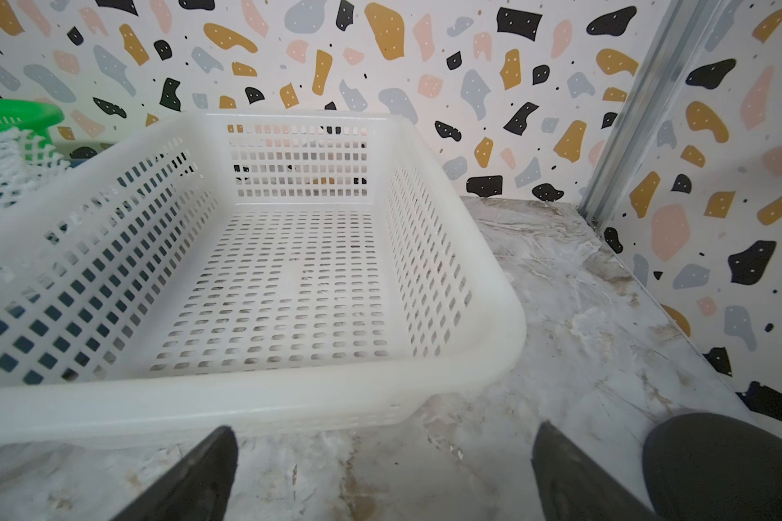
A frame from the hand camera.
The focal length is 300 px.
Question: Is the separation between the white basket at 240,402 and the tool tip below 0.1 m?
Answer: yes

